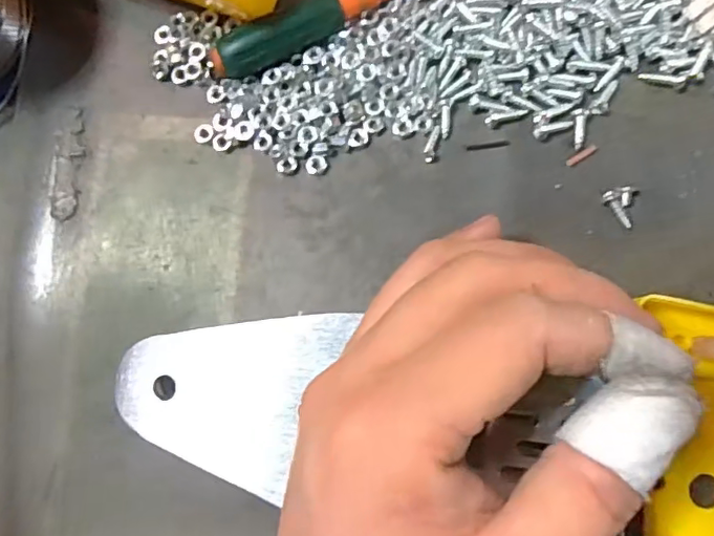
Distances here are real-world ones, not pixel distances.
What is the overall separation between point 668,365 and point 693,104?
119 millimetres

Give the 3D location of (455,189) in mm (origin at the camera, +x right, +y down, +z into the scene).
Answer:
(35, -29, 214)

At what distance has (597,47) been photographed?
211 millimetres

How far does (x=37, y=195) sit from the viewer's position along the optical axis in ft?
0.706

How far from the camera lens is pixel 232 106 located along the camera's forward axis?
216 millimetres

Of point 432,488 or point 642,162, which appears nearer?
point 432,488

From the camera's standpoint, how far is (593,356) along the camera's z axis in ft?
0.426

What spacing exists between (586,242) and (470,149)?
0.051m

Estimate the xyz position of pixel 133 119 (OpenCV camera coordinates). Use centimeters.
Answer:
(-8.7, -5.8, 22.1)

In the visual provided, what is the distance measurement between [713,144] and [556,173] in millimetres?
52

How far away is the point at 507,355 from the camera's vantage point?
4.87 inches

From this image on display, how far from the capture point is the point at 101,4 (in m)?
0.227

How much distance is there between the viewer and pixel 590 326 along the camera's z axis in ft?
0.425

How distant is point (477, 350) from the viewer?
12.5cm

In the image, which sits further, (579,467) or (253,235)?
(253,235)

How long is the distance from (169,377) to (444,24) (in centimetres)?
15.8

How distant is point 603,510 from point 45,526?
0.608 feet

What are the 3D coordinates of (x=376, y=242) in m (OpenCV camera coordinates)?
(0.006, -0.009, 0.211)

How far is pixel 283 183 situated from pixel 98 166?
2.88 inches

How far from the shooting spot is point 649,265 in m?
0.209
